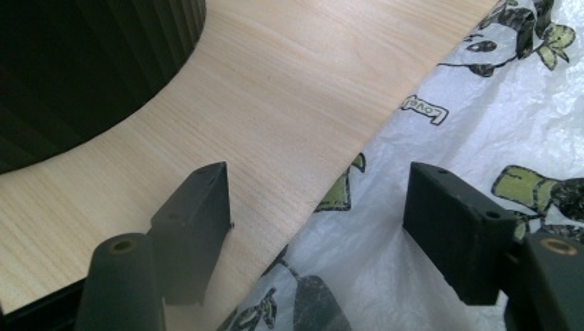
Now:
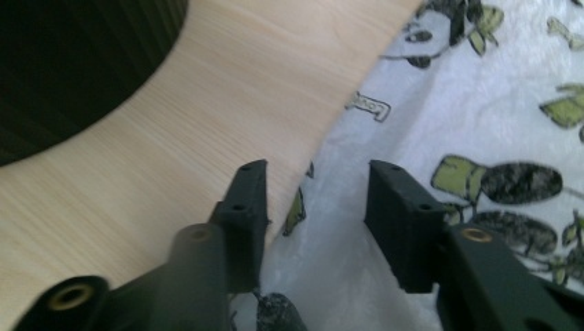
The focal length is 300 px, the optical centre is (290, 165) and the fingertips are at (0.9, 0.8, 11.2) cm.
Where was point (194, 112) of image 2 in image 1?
[205, 128]
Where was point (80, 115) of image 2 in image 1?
[85, 126]
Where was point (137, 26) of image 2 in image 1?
[152, 37]
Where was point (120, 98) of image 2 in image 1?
[129, 110]
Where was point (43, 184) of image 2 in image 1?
[36, 198]
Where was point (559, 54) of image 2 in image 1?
out of view
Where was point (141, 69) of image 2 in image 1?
[153, 81]
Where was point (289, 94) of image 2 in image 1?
[308, 113]
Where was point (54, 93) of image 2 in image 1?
[59, 101]
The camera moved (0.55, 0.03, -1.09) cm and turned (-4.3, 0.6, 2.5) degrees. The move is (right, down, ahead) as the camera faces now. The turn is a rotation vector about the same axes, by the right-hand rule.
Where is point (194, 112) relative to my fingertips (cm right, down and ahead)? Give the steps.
Match in image 1: (205, 128)
Lens distortion: small
Without the rotation = (205, 128) rotated by (4.3, -0.6, -2.5) degrees = (199, 109)
Shift in x = 199 - 194 = 5 px, too small to triangulate
Estimated depth: about 14.2 cm
Right of the camera = (x - centre x) * depth / focal length = (194 - 290) * 14.2 / 300 = -4.5 cm
Down from the camera = (y - centre y) * depth / focal length = (112 - 165) * 14.2 / 300 = -2.5 cm
Offset = (right, down, depth) - fingertips = (-4.5, -2.5, 14.2) - (0.9, 0.8, 11.2) = (-5.4, -3.3, 3.0) cm
Is that point where the fingertips would close? no
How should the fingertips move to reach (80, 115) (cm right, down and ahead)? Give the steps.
Match in image 1: (85, 126)
Lens distortion: small
Without the rotation = (85, 126) rotated by (4.3, -0.6, -2.5) degrees = (76, 112)
Shift in x = 76 - 80 = -4 px, too small to triangulate
Estimated depth: about 13.2 cm
Right of the camera: about -9.4 cm
Down from the camera: about -2.2 cm
Offset = (right, down, depth) - fingertips = (-9.4, -2.2, 13.2) - (0.9, 0.8, 11.2) = (-10.3, -3.0, 2.0) cm
Is that point where the fingertips would close? no
